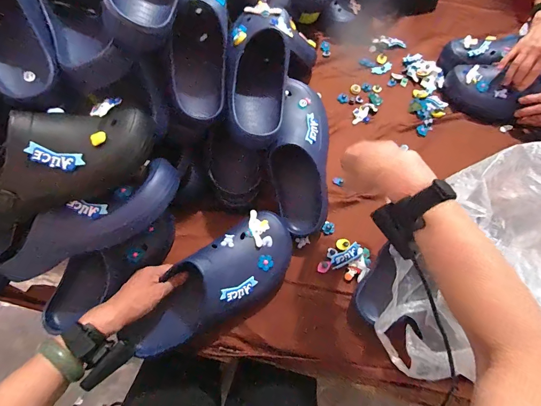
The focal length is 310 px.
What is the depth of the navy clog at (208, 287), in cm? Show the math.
Edge pixels: (120, 339), (288, 229)
True span ≈ 32.3 cm
Span in pixels = √((288 - 120)² + (339 - 229)²) = 201 px
Depth = focal length · true span / span in pixels = 310 · 32.3 / 201 = 49.8 cm
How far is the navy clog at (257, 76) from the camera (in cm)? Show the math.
Edge pixels: (258, 3), (257, 148)
True span ≈ 23.5 cm
Span in pixels = √((258 - 257)² + (148 - 3)²) = 145 px
Depth = focal length · true span / span in pixels = 310 · 23.5 / 145 = 50.2 cm
